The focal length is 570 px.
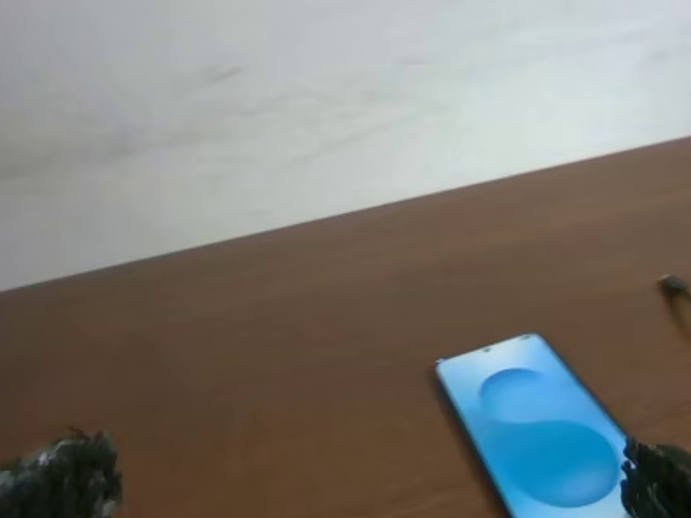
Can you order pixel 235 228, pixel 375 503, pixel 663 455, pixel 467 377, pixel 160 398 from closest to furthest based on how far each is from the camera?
pixel 663 455
pixel 375 503
pixel 467 377
pixel 160 398
pixel 235 228

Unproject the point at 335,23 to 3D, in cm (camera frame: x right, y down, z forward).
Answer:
(-0.9, -22.7, 55.3)

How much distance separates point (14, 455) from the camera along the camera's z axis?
1.301 feet

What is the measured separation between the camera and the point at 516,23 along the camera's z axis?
565mm

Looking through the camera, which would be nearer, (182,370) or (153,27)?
(182,370)

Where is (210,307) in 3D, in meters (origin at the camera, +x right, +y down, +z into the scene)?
(-0.120, 0.044, 0.521)

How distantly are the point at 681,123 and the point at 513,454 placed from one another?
51.4 cm

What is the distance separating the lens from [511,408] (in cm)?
32.5

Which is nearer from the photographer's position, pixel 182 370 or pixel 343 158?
pixel 182 370

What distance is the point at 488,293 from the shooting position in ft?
1.466

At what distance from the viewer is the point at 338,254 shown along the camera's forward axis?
0.559 m

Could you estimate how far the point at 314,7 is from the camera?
54.5cm

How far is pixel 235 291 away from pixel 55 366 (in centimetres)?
16.0

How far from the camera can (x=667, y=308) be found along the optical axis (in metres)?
0.382

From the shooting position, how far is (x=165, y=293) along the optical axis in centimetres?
56.4

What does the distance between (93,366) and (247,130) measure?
270 mm

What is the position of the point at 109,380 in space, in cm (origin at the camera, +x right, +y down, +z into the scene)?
(-18.3, 9.5, 45.2)

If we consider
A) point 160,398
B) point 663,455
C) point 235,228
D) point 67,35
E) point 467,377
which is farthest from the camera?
point 235,228

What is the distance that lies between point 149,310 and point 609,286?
401 millimetres

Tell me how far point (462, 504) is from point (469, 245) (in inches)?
10.94

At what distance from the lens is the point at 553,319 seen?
40.0 cm

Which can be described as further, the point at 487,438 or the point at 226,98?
the point at 226,98

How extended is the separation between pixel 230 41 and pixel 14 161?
0.814ft
